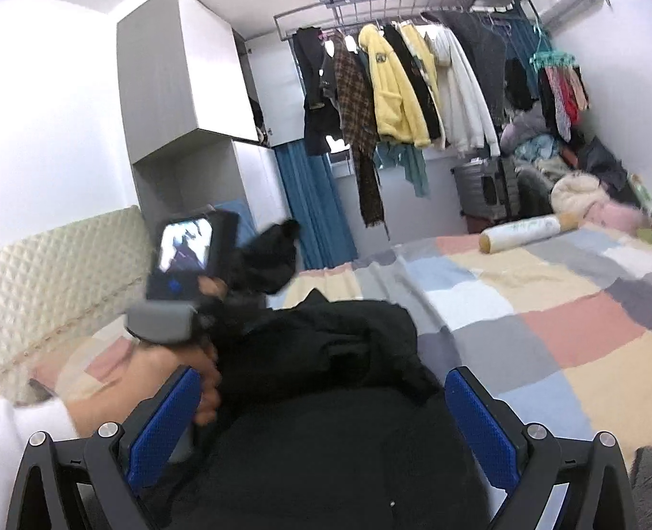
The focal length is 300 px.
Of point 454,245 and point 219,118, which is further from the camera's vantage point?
point 219,118

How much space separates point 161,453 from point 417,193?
1841mm

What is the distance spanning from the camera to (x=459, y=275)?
667 mm

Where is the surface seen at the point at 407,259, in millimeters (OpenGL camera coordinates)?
(242, 17, -862)

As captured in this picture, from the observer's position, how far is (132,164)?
3.937ft

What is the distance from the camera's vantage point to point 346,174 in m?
2.22

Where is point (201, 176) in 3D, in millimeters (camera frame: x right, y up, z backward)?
(-708, 517, -1534)

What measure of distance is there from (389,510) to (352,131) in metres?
1.27

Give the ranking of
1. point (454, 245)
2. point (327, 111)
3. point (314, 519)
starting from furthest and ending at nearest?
point (327, 111) → point (454, 245) → point (314, 519)

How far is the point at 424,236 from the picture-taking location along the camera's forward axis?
2283 mm

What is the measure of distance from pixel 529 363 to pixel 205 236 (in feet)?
1.39

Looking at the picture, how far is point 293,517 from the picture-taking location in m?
0.17

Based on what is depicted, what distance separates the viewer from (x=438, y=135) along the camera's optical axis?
1.14 metres

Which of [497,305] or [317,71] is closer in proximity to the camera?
[497,305]

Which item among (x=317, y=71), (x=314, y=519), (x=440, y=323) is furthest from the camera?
(x=317, y=71)

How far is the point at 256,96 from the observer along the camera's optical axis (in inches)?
78.09

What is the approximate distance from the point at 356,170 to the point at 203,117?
2.683 feet

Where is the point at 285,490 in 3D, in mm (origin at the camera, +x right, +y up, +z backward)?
(-36, -199, -204)

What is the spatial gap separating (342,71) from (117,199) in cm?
125.4

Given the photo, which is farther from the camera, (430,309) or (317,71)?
(317,71)

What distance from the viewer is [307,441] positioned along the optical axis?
270 mm

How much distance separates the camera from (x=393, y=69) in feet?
3.73

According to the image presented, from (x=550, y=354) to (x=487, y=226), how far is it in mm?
1682
